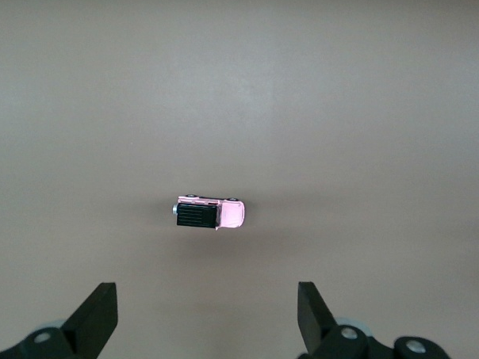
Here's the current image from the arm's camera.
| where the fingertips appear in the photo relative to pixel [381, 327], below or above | above |
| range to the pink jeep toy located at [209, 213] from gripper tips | 38.9 cm |
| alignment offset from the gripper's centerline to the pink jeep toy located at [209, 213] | left 2.3 cm, down 4.6 cm |
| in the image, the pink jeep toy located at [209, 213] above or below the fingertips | above |
